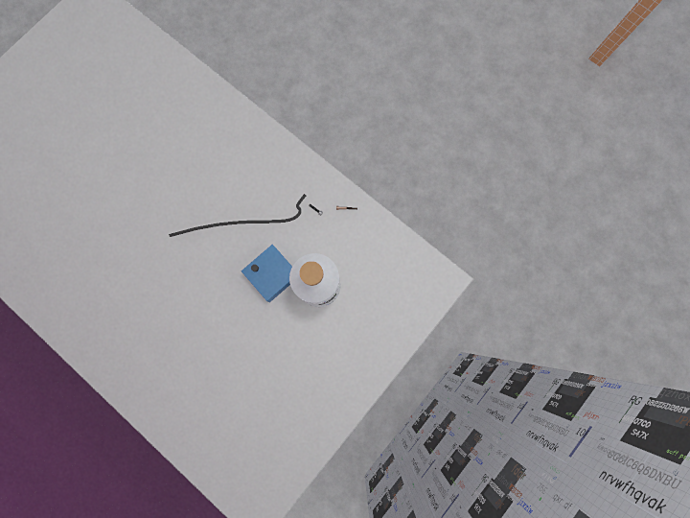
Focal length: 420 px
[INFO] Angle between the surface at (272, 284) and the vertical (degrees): 90
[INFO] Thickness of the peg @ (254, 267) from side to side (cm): 1.1
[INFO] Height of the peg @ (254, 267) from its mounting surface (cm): 0.8
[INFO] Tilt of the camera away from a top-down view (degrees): 10
